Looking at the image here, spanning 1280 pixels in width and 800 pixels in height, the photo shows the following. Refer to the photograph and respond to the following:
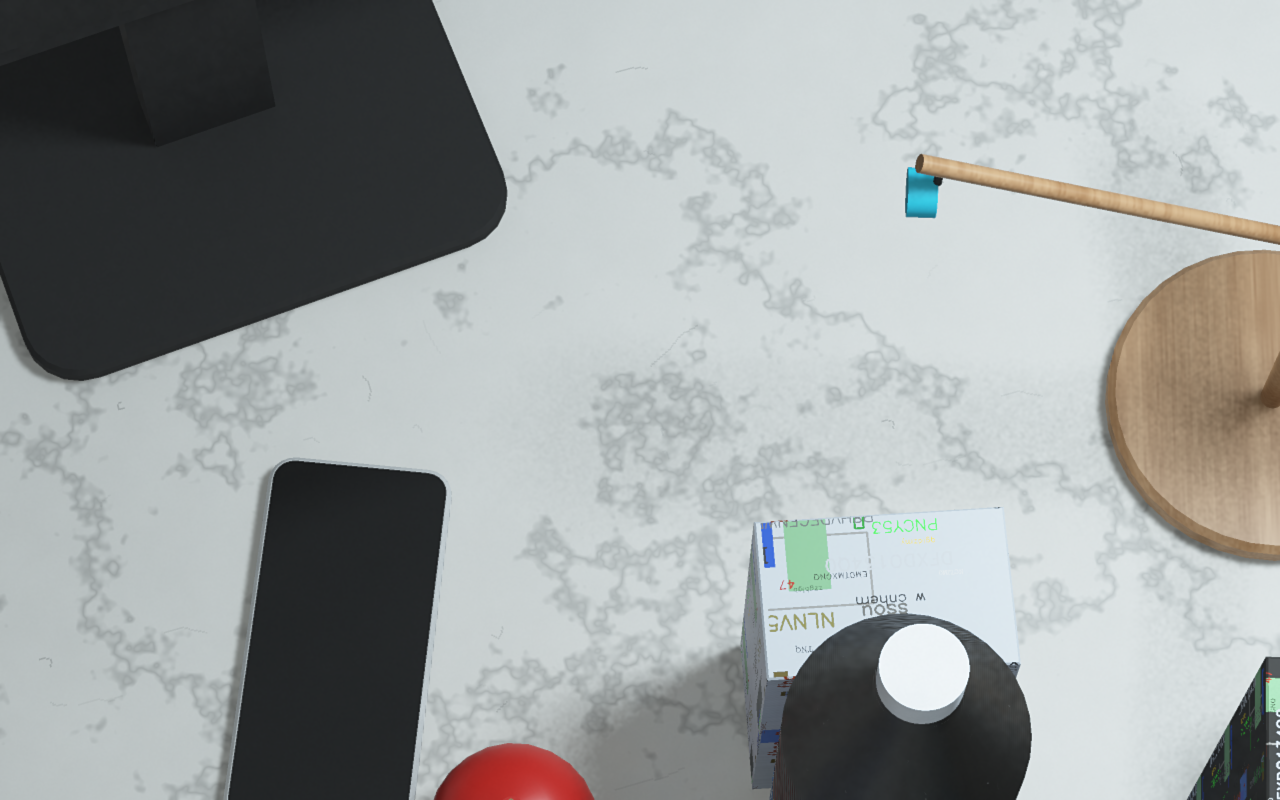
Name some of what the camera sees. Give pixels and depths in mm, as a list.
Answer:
- bottle (903,717): 1245 mm

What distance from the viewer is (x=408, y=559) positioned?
1569 millimetres

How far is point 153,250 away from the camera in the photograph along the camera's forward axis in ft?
5.307

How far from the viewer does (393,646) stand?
1.556 m

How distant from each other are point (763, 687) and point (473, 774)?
0.136 m

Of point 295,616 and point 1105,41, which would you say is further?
point 1105,41

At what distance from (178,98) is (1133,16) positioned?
42.7 cm

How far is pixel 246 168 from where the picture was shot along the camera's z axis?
1.632 metres

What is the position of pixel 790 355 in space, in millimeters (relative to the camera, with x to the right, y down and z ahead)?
(65, -19, 1613)

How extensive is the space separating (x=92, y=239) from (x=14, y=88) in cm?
8.2

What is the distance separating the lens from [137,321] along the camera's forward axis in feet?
5.267

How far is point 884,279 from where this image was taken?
162.6 cm

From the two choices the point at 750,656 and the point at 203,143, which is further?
the point at 203,143

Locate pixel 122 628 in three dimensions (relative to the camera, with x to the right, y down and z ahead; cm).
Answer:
(-21.7, 9.6, 156.6)

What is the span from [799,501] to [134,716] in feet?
0.964

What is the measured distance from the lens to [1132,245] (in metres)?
1.633

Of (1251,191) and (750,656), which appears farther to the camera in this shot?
(1251,191)

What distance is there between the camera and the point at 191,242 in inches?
63.74
